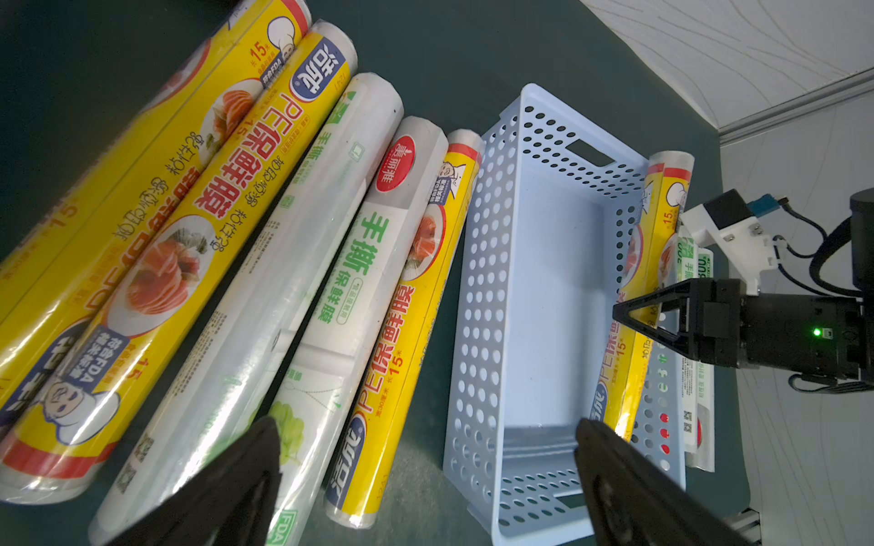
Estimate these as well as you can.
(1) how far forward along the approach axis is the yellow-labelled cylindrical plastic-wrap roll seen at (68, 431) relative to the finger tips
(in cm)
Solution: 3.3 cm.
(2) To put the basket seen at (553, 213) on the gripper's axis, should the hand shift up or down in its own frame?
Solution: Down.
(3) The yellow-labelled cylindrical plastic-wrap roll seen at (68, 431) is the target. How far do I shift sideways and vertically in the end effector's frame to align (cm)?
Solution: Left: 17.1 cm, down: 4.3 cm.
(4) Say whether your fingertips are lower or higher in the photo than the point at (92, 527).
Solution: Higher.
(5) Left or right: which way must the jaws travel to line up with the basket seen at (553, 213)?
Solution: Right.
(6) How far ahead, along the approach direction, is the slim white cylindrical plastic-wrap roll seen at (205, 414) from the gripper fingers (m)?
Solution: 0.050 m.
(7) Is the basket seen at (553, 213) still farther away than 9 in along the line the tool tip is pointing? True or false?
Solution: True.
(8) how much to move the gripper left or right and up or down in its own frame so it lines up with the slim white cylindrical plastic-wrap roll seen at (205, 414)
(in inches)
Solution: Left: 4.8 in, down: 2.1 in.
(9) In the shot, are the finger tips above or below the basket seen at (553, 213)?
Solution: Below.
